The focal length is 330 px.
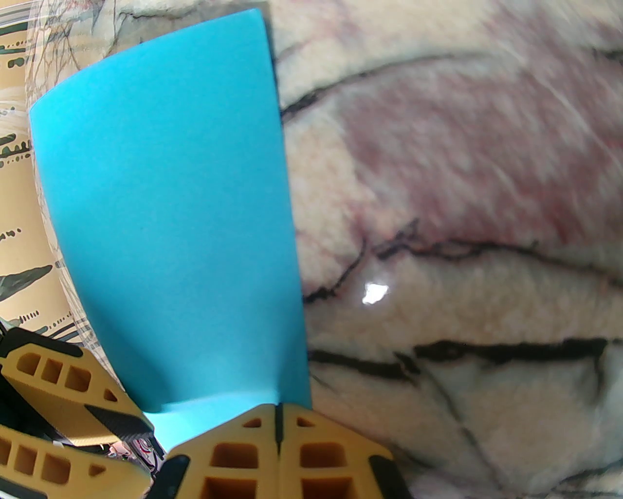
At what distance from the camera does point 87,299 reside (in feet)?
0.27

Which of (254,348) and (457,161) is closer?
(457,161)

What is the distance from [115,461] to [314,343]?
73 mm

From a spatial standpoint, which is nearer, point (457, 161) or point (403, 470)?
point (457, 161)

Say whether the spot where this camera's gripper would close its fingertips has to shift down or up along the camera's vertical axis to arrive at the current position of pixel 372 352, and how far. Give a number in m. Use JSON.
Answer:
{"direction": "up", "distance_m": 0.029}

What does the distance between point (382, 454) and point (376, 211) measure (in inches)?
2.11

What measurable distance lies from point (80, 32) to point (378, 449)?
219 millimetres

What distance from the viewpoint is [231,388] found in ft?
0.29

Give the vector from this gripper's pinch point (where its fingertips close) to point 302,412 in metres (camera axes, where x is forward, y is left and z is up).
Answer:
(-0.009, -0.003, 0.006)

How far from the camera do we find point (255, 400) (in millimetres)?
88

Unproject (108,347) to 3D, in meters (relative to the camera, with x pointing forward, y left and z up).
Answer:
(0.089, 0.054, -0.030)

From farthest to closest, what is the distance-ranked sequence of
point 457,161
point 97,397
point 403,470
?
point 97,397, point 403,470, point 457,161

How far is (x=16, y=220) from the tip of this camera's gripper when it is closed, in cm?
69.1

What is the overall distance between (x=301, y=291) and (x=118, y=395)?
7.8 cm

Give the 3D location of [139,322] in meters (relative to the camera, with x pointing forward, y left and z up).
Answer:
(0.081, 0.039, -0.019)

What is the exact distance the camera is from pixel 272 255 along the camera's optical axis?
0.07m

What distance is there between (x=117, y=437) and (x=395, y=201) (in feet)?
0.41

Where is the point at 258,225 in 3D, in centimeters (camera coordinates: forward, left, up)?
(6.5, 0.5, 0.5)

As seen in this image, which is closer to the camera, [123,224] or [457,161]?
[457,161]

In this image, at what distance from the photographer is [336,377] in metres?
0.07

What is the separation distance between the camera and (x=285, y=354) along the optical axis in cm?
7.7

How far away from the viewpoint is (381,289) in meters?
0.06

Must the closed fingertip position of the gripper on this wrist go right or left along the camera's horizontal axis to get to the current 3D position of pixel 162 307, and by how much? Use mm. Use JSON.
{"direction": "left", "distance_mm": 32}

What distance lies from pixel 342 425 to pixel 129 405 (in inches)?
2.80

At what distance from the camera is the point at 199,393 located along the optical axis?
9.1 centimetres

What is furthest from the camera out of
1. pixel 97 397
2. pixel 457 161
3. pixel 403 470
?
pixel 97 397

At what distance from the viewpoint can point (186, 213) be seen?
0.07m
